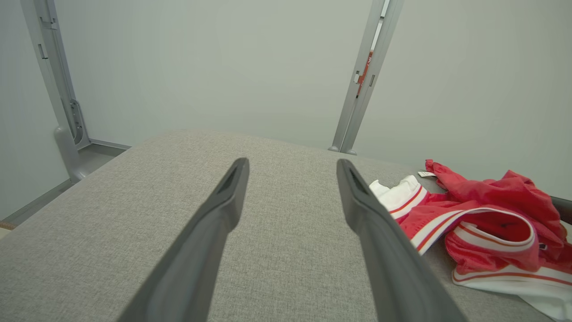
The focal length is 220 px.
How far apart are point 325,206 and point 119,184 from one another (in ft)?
0.937

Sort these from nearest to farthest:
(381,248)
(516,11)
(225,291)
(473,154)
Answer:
(381,248), (225,291), (516,11), (473,154)

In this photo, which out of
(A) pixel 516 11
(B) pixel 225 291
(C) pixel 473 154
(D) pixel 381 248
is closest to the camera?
(D) pixel 381 248

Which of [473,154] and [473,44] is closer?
[473,44]

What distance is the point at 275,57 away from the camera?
2.200 ft

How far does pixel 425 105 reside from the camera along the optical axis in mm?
684

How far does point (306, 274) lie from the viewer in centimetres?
21.4

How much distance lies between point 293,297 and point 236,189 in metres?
0.162

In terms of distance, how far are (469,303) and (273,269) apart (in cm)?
20.1

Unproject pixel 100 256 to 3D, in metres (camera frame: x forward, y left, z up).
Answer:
(0.201, 0.177, -0.099)

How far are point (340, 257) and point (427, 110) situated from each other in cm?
65.4

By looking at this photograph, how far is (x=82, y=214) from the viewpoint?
242 millimetres

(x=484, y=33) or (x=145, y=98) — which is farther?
(x=145, y=98)

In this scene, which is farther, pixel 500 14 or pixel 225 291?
pixel 500 14

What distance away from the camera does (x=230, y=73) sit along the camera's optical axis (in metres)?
0.708

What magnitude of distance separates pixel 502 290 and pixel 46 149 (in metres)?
0.975

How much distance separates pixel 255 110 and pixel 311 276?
62.1cm

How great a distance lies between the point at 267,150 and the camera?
0.420 m

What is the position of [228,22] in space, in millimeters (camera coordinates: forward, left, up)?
(638, 169, 388)

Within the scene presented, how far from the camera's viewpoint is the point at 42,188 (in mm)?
572

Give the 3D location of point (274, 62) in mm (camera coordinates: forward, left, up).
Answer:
(678, 35, 284)

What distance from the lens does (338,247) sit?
245 millimetres

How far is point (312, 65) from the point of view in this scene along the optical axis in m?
0.669
